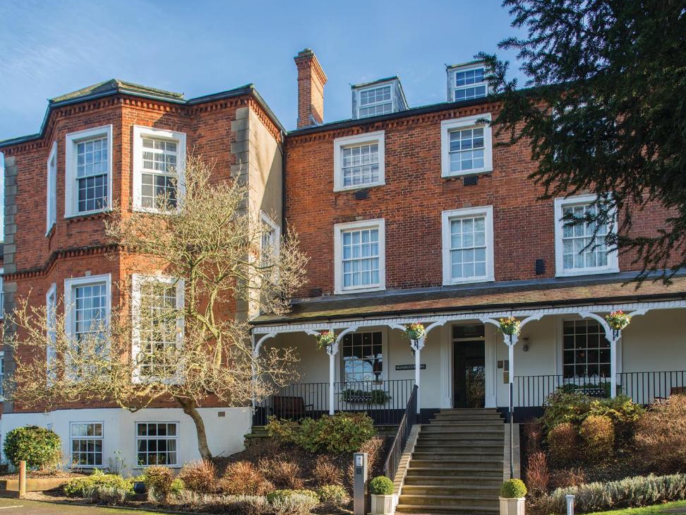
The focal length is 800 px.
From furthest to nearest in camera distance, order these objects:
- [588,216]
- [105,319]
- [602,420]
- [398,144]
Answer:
1. [398,144]
2. [105,319]
3. [602,420]
4. [588,216]

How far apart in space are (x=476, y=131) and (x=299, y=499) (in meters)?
10.9

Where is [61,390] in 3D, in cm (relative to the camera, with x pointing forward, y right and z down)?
(1541, -545, 257)

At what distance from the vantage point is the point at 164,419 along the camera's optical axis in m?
18.9

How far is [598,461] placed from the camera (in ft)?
48.7

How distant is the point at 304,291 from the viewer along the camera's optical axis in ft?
70.8

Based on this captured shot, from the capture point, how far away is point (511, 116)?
969 cm

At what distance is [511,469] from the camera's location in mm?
14779

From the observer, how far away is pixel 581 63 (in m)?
9.39

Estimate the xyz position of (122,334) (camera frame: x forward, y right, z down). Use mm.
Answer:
(16091, -4460, 1555)

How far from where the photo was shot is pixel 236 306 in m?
19.6

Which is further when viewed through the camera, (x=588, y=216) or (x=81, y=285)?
(x=81, y=285)

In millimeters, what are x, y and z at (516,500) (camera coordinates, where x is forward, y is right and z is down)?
(13067, 2836, 3974)

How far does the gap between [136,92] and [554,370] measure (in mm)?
12210

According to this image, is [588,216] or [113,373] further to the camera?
[113,373]

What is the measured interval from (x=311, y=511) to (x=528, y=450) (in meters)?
4.48

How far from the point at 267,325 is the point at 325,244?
3283 mm

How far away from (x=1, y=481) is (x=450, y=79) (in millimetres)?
15399

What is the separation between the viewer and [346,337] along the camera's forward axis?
21.1 meters

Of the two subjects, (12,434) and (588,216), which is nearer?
(588,216)

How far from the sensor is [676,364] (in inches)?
704

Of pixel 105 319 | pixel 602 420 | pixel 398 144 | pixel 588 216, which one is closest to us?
pixel 588 216

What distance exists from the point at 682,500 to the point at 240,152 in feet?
41.3
